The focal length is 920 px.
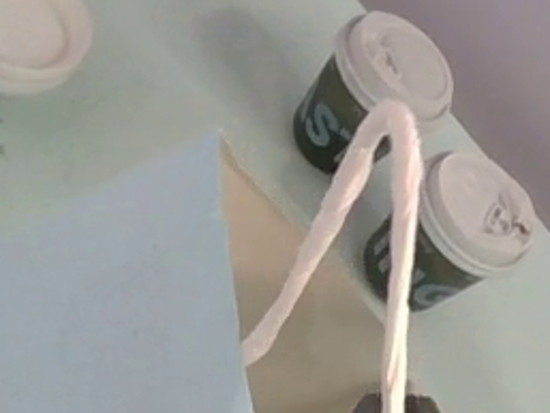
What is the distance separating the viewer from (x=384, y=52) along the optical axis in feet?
1.983

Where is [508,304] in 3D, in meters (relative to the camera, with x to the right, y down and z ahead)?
(0.182, 0.076, 0.696)

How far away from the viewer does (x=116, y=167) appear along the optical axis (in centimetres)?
58.3

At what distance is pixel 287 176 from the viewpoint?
0.649m

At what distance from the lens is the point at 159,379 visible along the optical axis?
197 millimetres

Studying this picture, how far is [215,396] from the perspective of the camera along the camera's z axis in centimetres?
18.4

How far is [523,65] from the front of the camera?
2.645 feet

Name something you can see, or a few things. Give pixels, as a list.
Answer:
- white handle [396,247]
- takeout coffee [377,90]

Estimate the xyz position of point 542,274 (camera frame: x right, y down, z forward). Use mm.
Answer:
(222, 56, 738)

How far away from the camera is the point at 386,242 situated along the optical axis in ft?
2.029

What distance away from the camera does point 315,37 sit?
2.454 ft
